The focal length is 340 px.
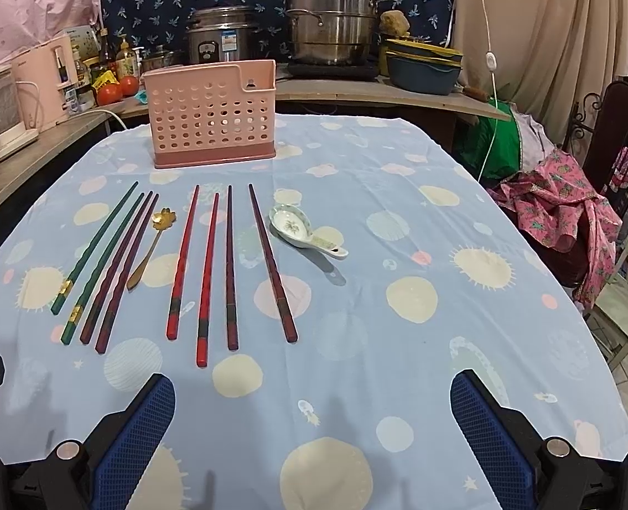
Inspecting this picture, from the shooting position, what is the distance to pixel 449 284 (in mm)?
291

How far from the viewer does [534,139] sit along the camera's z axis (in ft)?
3.113

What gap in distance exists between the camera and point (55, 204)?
0.395m

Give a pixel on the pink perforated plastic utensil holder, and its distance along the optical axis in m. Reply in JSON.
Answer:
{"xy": [211, 129], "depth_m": 0.451}

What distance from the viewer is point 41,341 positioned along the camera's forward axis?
0.722 feet

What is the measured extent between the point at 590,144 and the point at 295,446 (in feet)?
4.746

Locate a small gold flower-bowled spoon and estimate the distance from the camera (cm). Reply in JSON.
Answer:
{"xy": [163, 219], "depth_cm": 34.7}

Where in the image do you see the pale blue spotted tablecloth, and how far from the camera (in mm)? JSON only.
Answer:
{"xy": [422, 352], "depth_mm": 234}

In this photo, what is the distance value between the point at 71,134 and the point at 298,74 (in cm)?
67.0

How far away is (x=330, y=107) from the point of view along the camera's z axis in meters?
0.852

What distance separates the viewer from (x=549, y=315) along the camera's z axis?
0.264 m

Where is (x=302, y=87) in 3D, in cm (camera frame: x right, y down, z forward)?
(-2.9, -45.5, 85.0)

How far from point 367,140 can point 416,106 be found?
0.408 meters

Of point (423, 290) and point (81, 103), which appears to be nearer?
point (423, 290)

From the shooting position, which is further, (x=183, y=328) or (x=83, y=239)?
(x=83, y=239)

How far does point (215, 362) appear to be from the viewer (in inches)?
8.77

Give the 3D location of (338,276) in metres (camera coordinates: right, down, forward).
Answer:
(0.021, 0.018, 0.295)

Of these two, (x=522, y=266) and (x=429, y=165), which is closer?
(x=522, y=266)

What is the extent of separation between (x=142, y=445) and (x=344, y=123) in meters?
0.664

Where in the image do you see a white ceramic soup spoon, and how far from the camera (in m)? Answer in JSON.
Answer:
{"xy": [306, 234], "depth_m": 0.338}

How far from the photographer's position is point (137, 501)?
0.139 metres
